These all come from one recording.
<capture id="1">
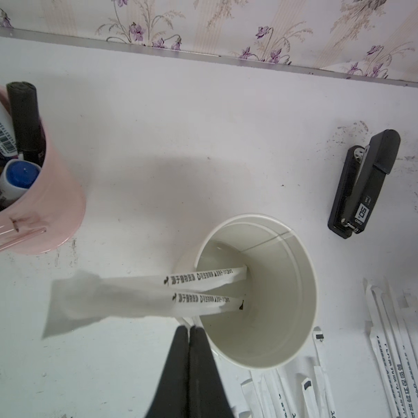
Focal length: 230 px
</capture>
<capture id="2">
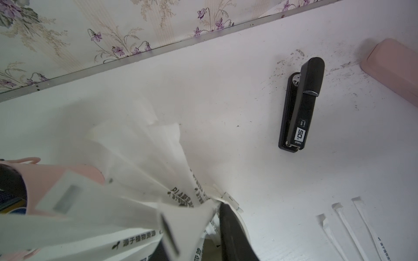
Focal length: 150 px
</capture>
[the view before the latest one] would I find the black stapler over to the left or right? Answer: Right
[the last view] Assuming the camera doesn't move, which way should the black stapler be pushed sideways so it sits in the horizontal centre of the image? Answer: Left
